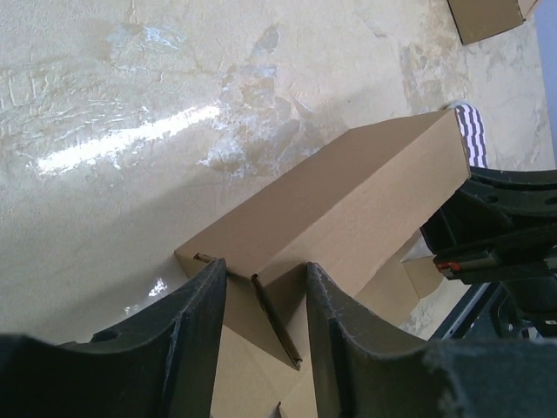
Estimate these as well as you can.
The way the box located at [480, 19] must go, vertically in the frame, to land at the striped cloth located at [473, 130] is down.
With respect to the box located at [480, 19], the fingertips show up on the left side of the frame.
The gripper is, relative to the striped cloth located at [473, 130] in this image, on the left.
